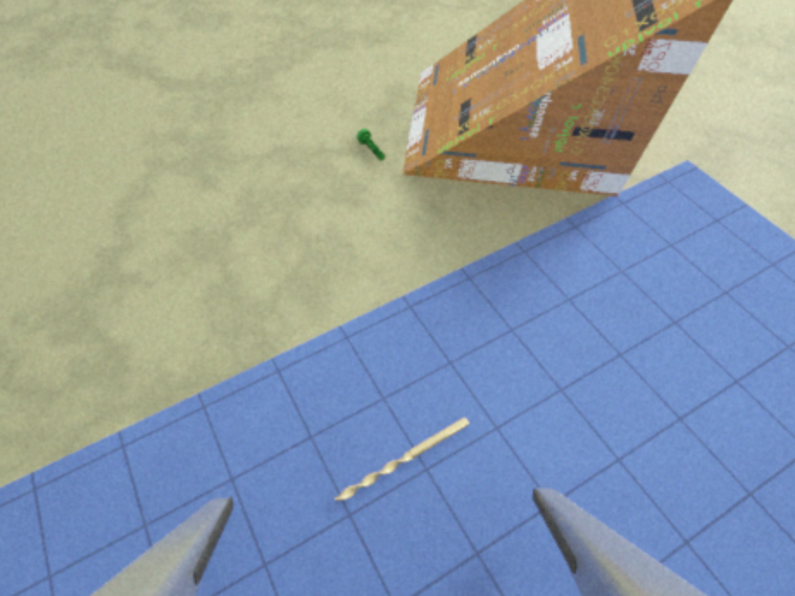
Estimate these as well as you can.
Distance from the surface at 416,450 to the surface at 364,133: 20 centimetres
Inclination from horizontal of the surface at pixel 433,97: 40 degrees
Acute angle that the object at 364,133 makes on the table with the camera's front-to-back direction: 33 degrees
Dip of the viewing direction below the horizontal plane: 56 degrees
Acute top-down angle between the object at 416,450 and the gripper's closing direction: 29 degrees
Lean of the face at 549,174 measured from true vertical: 0 degrees
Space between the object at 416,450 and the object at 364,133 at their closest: 17 centimetres
